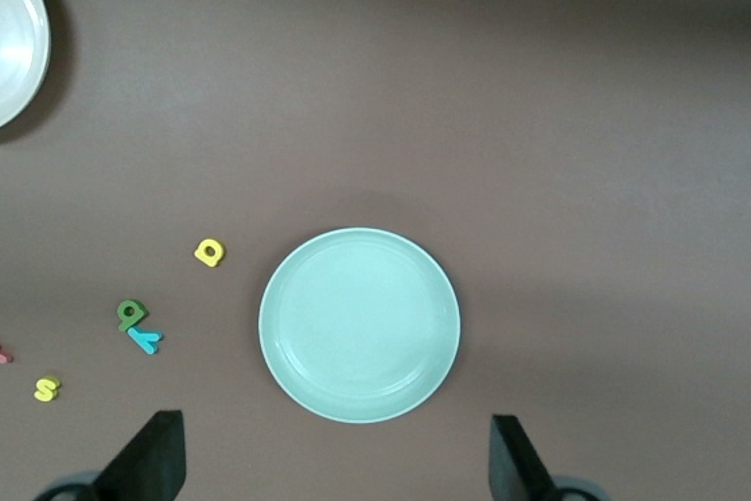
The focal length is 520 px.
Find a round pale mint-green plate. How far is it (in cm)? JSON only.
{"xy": [360, 314], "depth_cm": 53.6}
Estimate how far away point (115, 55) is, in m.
0.512
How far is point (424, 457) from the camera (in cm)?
55.9
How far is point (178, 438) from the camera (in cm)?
14.5
